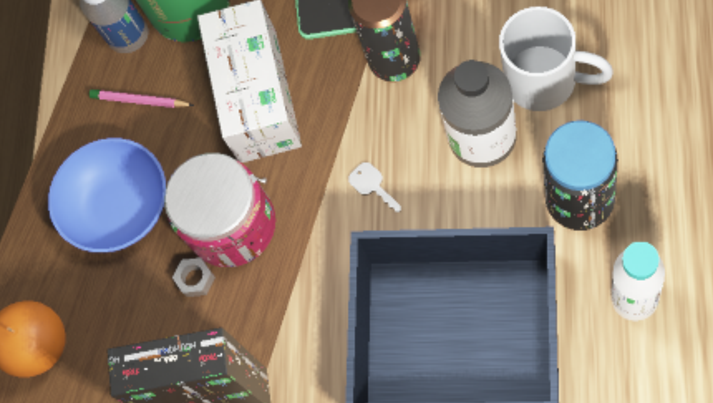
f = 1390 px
> Tell me the distance between the camera and the jar at pixel (579, 174). Reply in plain English.
As far as I can tell, the jar at pixel (579, 174) is 3.9 ft from the camera.
> What's the depth of the spot at (372, 7) in this frame? Reply in plain English.
The camera sees the spot at (372, 7) at a depth of 4.1 ft.
> what depth is the spot at (75, 42) at
Reply in plain English.
Measured from the camera, the spot at (75, 42) is 4.7 ft away.
> Say whether the spot at (246, 105) is located less than 3 ft from the camera that shot this. Return a boolean.
False
> what is distance of the bottle at pixel (478, 113) to the camera
Reply in plain English.
In camera coordinates, the bottle at pixel (478, 113) has a depth of 4.0 ft.
> How far away does the spot at (14, 148) sit from the point where this was shot? Reply in plain English.
The distance from the camera to the spot at (14, 148) comes out to 7.8 ft.
> How much distance separates the camera from the spot at (546, 292)? Reply in plain English.
Along the camera's viewing axis, the spot at (546, 292) is 4.2 ft out.
